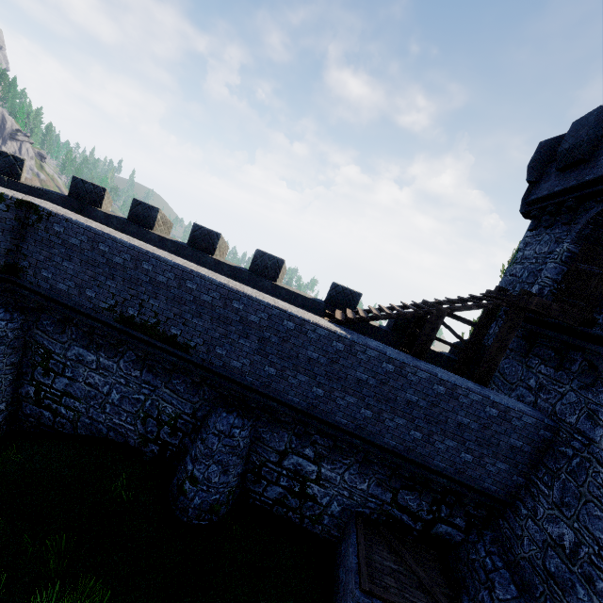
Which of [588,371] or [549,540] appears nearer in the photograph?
[549,540]

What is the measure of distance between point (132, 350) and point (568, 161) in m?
17.0

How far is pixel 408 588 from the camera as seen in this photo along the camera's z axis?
7867mm

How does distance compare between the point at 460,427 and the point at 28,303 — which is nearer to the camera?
the point at 460,427

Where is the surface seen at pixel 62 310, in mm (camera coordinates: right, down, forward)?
(-7631, 286, 9633)

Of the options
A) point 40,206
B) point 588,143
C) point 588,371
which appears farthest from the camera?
point 588,143

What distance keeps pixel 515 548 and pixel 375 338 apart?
716cm

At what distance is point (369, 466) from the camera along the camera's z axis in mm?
9258

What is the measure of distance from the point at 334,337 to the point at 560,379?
6.60 m

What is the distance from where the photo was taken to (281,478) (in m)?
9.83

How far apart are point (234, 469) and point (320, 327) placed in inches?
201

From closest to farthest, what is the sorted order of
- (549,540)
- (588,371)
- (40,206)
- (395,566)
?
1. (549,540)
2. (588,371)
3. (395,566)
4. (40,206)

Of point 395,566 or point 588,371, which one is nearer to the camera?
point 588,371

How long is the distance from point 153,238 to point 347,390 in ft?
34.0

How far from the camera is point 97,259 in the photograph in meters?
9.18

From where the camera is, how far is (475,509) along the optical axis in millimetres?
9141

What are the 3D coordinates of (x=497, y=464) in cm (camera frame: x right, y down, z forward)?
(547, 453, 840)

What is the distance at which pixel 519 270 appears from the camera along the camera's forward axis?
1277 centimetres

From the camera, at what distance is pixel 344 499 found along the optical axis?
9641 millimetres

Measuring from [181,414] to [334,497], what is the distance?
5652 millimetres

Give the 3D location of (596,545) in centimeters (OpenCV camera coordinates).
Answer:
(607, 502, 620)

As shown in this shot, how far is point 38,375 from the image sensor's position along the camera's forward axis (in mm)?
10508

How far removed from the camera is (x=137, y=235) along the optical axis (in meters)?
13.2
